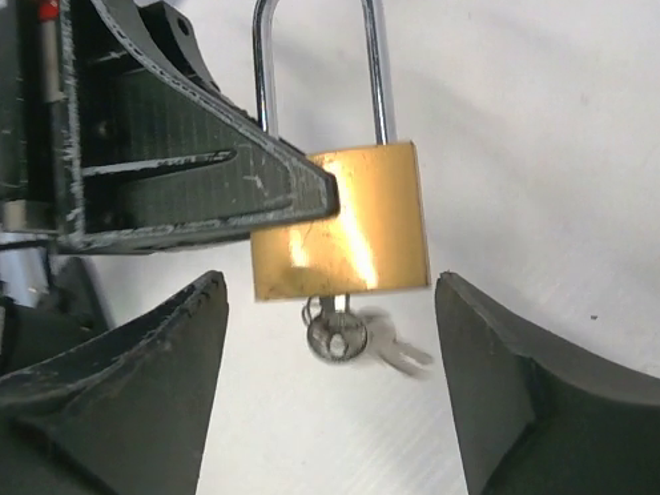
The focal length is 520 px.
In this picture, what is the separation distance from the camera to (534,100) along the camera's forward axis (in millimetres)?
248

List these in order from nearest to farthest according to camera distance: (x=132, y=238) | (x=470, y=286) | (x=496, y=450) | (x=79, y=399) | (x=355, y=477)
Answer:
(x=79, y=399) < (x=496, y=450) < (x=470, y=286) < (x=132, y=238) < (x=355, y=477)

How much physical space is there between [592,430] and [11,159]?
0.173 metres

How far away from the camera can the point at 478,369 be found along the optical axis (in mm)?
109

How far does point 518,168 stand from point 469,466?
6.39 inches

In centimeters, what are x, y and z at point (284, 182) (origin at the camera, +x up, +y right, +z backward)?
(2.0, -1.4, -15.6)

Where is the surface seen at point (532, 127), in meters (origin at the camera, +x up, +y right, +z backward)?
(0.058, 0.097, -0.244)

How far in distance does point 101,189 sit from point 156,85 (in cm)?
3.8

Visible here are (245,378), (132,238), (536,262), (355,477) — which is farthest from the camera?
(245,378)

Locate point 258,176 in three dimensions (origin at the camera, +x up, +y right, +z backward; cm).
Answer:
(2.2, -2.2, -15.8)

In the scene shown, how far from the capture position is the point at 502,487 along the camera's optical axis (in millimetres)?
95

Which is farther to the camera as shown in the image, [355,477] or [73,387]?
[355,477]

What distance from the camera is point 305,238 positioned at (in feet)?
0.527

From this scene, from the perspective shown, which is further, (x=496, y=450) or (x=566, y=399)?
(x=496, y=450)

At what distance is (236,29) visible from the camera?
42.9 cm

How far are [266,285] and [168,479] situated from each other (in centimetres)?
7.4

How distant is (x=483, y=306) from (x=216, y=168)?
0.093 m

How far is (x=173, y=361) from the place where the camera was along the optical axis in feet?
0.334

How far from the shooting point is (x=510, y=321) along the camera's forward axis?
106mm

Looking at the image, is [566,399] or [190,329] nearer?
[566,399]

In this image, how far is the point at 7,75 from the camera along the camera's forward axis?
165 millimetres

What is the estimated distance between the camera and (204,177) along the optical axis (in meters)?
0.163

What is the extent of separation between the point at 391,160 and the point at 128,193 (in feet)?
0.282
